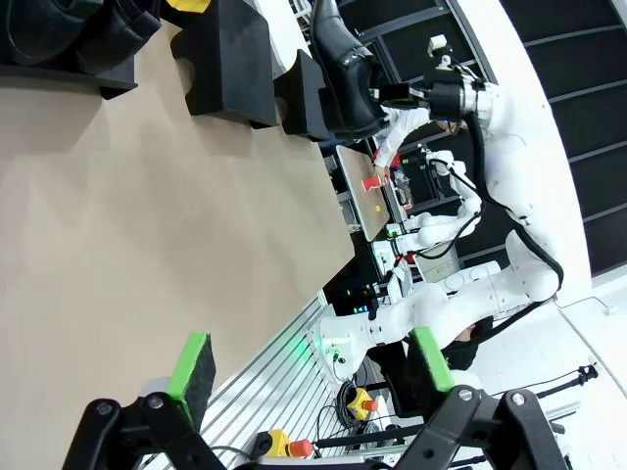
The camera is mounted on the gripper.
Prompt: depth of the surface at x=312, y=230
Answer in m. Leave out the unit.
Response: 0.892

Prompt: What's the depth to the surface at x=537, y=75? Answer in m. Leave out the unit.
Response: 3.341

Prompt: which is nearer, the surface at x=578, y=48 or the surface at x=77, y=155
Response: surface at x=77, y=155

Prompt: The surface at x=346, y=338 closer than the surface at x=543, y=117? (yes/no)
Response: no

